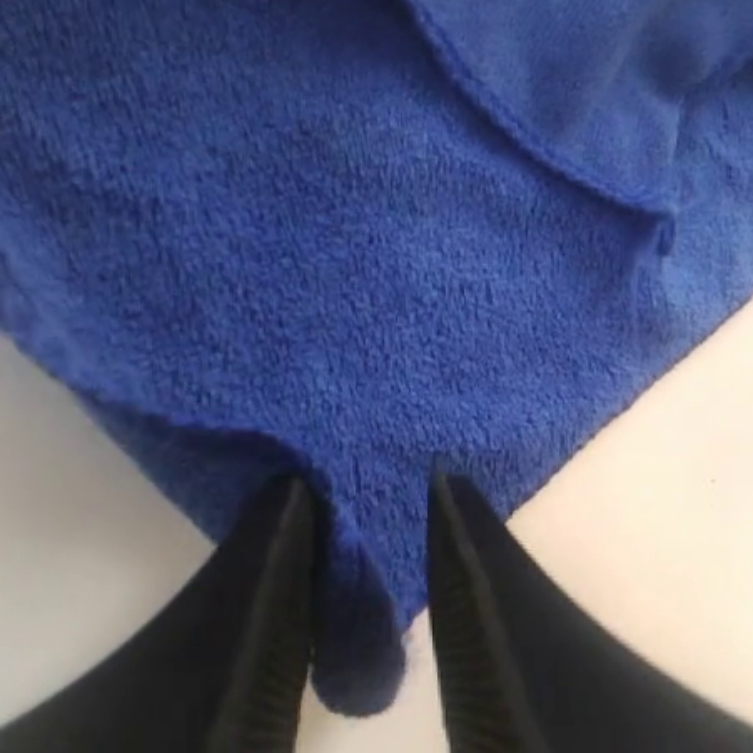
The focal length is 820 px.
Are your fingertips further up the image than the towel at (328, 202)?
no
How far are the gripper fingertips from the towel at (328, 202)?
about 55 mm
